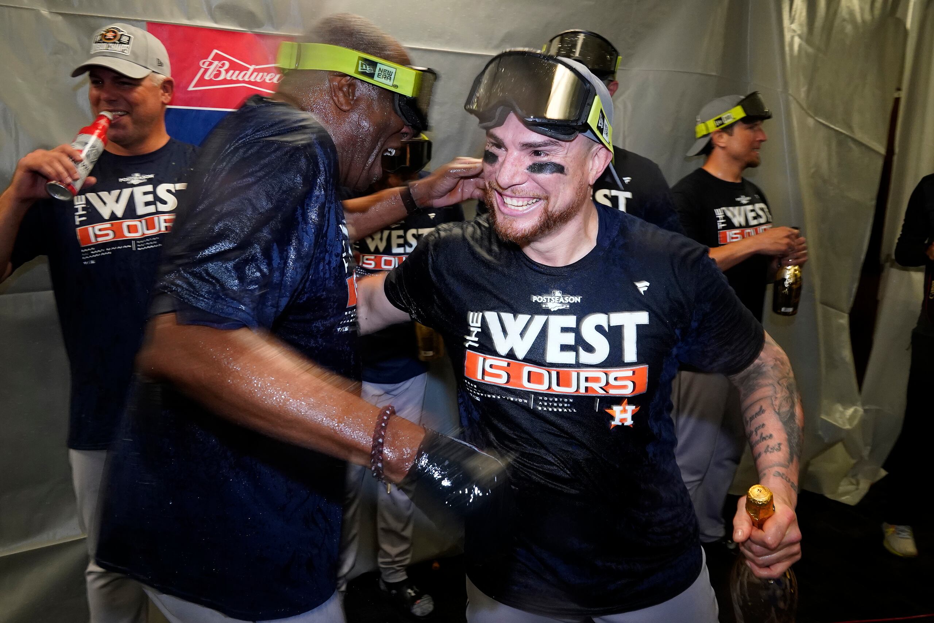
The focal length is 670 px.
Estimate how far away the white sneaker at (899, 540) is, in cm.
407.4
